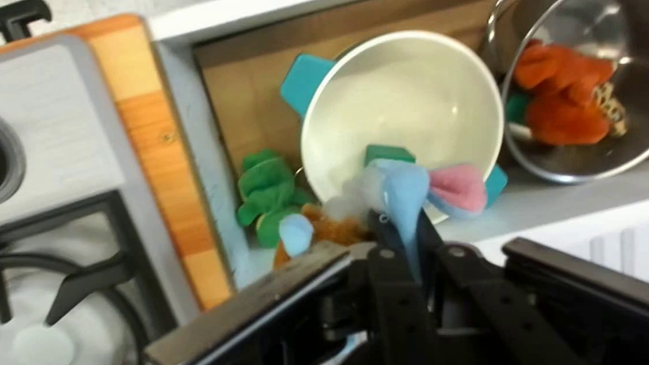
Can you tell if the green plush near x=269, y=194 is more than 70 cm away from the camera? no
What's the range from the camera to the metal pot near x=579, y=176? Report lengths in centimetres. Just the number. 28.3
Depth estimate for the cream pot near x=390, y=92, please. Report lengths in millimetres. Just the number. 300
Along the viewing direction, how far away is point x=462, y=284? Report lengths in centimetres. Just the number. 11.0
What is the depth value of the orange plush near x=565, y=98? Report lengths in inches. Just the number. 10.4
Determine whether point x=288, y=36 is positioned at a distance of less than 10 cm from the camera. no
